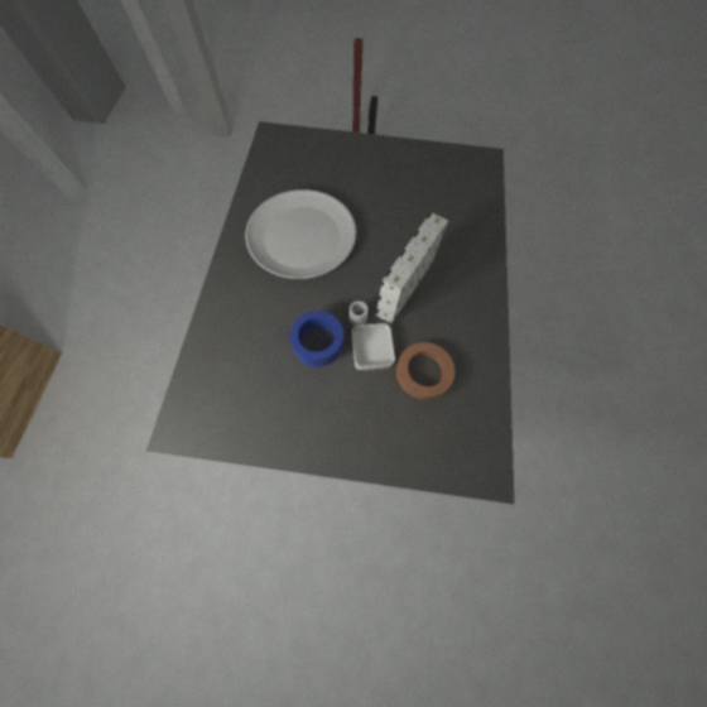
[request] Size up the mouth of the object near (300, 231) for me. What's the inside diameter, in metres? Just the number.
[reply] 0.253
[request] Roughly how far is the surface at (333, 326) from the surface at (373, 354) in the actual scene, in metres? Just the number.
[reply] 0.104
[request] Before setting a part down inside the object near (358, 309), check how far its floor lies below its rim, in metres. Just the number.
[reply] 0.042
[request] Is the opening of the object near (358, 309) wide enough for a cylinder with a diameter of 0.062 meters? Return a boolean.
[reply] false
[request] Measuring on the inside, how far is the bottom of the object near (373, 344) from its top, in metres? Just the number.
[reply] 0.019
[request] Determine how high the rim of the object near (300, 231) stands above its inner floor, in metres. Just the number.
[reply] 0.017
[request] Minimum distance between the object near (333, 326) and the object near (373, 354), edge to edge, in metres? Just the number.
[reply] 0.020
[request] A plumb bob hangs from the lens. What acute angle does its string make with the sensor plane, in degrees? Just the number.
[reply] 69
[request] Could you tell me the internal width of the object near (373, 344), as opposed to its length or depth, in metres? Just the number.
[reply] 0.078
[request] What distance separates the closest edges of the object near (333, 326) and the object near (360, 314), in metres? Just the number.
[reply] 0.031
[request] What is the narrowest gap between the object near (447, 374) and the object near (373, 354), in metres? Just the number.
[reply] 0.009
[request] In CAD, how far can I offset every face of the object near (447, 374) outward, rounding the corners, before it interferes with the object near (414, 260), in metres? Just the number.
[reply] 0.071
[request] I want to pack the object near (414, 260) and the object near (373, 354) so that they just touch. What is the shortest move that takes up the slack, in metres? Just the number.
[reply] 0.016
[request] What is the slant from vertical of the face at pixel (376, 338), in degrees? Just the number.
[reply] 90
